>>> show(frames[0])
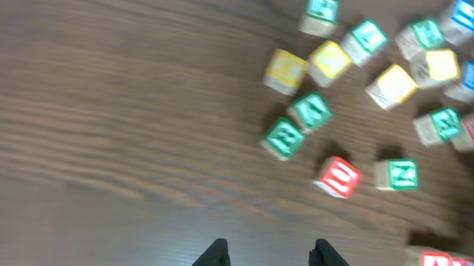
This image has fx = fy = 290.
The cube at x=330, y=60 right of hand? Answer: Yep
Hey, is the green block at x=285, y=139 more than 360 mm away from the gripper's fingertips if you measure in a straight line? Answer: Nope
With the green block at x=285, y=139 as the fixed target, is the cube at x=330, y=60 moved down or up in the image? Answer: down
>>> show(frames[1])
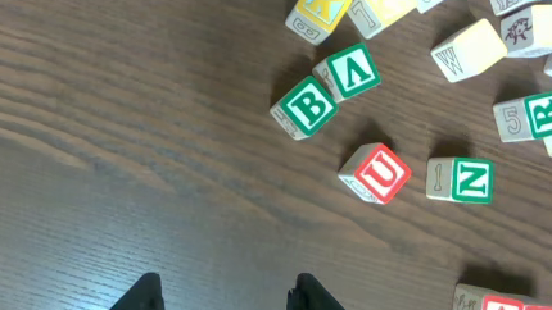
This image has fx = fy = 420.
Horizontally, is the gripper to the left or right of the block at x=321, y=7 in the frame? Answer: left
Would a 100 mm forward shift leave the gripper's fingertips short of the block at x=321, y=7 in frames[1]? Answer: Yep
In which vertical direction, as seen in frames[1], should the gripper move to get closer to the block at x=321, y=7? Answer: up
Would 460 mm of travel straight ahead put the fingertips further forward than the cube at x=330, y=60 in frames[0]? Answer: Yep
